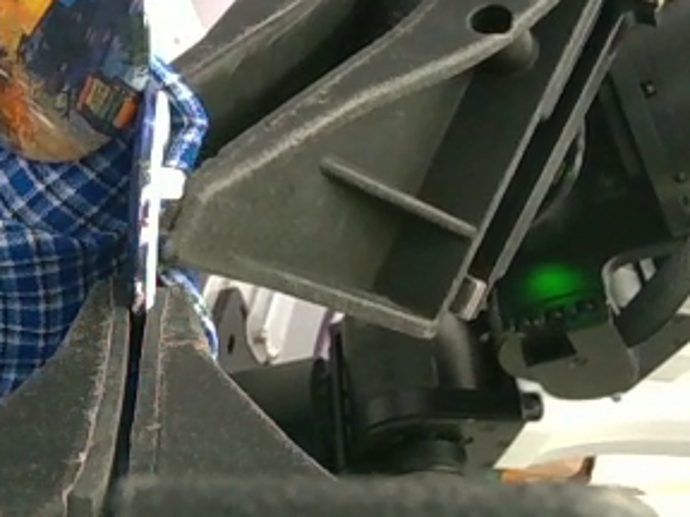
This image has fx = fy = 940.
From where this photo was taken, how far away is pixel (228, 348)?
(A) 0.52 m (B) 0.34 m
A

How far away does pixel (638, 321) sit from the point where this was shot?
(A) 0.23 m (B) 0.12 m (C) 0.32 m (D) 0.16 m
C

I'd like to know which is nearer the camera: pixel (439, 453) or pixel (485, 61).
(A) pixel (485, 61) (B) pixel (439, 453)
A

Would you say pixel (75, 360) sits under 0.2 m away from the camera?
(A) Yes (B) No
A

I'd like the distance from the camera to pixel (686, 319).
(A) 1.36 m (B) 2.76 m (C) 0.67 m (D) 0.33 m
D

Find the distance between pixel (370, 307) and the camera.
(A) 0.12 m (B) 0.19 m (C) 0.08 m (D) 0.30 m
B

